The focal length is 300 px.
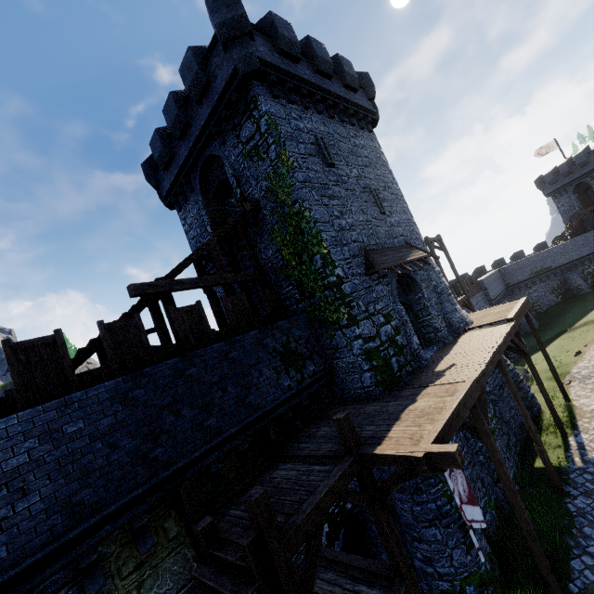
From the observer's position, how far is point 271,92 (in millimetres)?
12789

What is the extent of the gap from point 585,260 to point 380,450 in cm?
4892

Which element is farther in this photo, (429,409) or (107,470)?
(429,409)

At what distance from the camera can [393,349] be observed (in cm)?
1226

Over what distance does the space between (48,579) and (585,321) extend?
41.5m

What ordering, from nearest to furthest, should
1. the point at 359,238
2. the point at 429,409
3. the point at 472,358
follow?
the point at 429,409
the point at 472,358
the point at 359,238

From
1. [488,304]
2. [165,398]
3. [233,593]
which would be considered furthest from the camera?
[488,304]

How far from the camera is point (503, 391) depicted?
15.8 meters

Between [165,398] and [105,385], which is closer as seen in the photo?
[105,385]

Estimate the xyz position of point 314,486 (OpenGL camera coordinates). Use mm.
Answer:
(397, -4389, -6867)

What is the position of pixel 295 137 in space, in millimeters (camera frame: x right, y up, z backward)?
(-60, 6909, -12891)

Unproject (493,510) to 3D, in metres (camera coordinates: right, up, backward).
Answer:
(7.08, -7.68, -10.71)

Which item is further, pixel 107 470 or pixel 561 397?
pixel 561 397

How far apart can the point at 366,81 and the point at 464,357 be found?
17757 millimetres

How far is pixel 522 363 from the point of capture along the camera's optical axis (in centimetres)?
2916

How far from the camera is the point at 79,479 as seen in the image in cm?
603

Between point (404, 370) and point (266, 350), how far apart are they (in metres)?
5.84

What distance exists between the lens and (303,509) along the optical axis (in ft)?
19.8

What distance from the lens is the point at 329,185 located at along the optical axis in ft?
43.8

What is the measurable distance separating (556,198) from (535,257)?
14.5 meters

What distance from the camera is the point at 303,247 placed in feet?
40.2

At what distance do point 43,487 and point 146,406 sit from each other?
222 centimetres

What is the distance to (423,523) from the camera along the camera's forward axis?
9102mm
